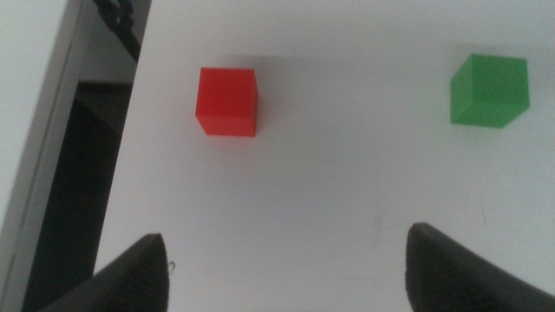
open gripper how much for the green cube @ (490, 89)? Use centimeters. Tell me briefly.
Maybe 6.9cm.
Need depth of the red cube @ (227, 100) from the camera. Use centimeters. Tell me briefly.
34.9cm or so.
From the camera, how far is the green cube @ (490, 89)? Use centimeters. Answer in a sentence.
Its depth is about 34.4cm.
